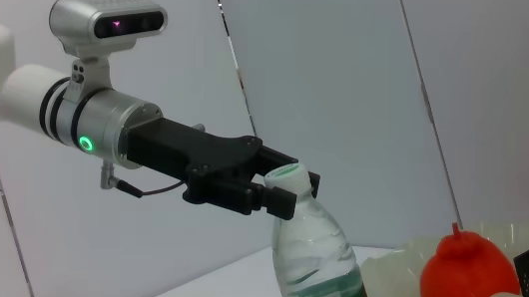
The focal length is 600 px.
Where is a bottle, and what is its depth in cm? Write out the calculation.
Location: (321, 291)
Edge pixels: (276, 276), (354, 253)
Apparent span = √((354 - 276)² + (276 - 253)²) = 81 px
True span ≈ 6.2 cm
Depth = focal length × true span / apparent span = 600 × 6.2 / 81 = 45.9 cm
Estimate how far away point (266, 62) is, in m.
0.966
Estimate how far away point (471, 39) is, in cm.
64.4
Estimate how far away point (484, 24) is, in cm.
62.7
